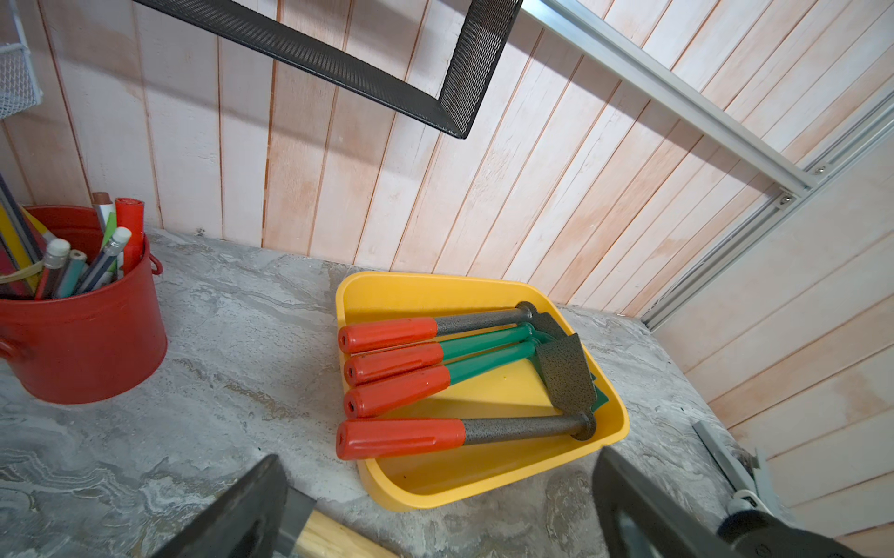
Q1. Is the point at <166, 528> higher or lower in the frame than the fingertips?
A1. Lower

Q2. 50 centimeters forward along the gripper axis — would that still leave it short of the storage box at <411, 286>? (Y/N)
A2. N

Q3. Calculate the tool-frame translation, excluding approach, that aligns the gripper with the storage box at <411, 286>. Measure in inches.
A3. Left by 1.4 inches, down by 3.9 inches

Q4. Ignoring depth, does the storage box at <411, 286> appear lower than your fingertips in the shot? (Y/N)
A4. N

